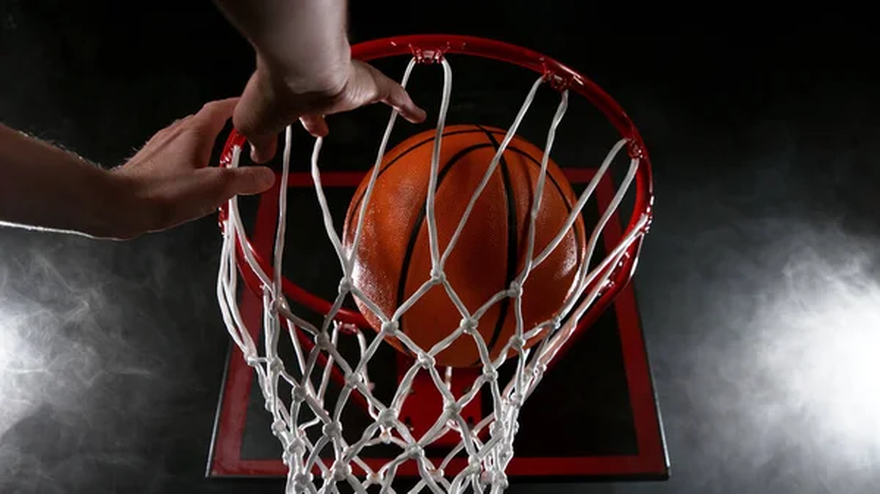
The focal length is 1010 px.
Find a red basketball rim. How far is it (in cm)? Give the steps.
Pixel: (508, 56)
Edge pixels: (223, 205), (634, 126)
Size in pixels = √((634 - 223)² + (205 - 126)²) = 419 px
Actual size ≈ 44.8 cm
Distance from the camera = focal length × actual size / size in pixels = 1010 × 44.8 / 419 = 108.0 cm
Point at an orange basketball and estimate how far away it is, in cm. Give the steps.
Pixel: (475, 242)
Edge pixels: (352, 277), (575, 201)
Size in pixels = √((575 - 352)² + (277 - 201)²) = 236 px
Actual size ≈ 23.6 cm
Distance from the camera = focal length × actual size / size in pixels = 1010 × 23.6 / 236 = 101.0 cm
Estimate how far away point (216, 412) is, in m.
1.408
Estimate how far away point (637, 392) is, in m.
1.372
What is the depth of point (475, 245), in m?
0.991
